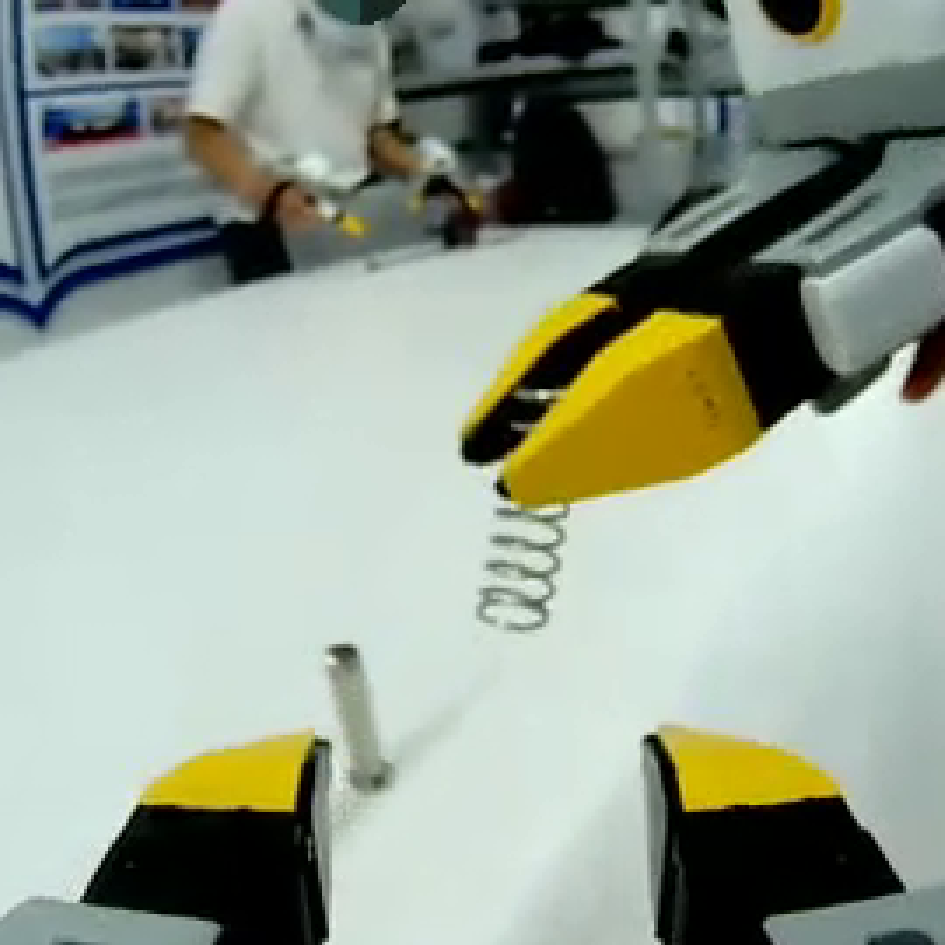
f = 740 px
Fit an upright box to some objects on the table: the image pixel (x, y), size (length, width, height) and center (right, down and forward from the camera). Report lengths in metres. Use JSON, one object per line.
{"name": "metal cylinder", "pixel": [365, 764], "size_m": [0.015, 0.005, 0.057], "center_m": [-0.037, 0.085, 0.232]}

